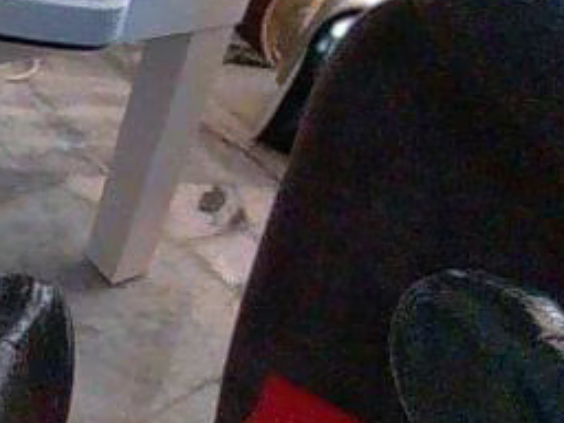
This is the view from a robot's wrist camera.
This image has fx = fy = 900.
Operator: What's the camera's distance to the spot at pixel (x=523, y=349)? [mm] Answer in a sentence.
Robot: The spot at pixel (x=523, y=349) lies at roughly 80 millimetres from the camera.
Operator: The spot at pixel (x=479, y=157) nearer to the lens than the spot at pixel (x=366, y=261)? (yes/no)
Robot: yes
Operator: Which one's nearer, the spot at pixel (x=360, y=67) or the spot at pixel (x=558, y=120)? Answer in a sentence.
Robot: Between the spot at pixel (x=360, y=67) and the spot at pixel (x=558, y=120), the one more in the foreground is the spot at pixel (x=558, y=120).
Operator: how far away is the spot at pixel (x=7, y=256) from the camera in this shot
[mm] Answer in a sentence.
Robot: As far as I can tell, the spot at pixel (x=7, y=256) is 858 millimetres from the camera.
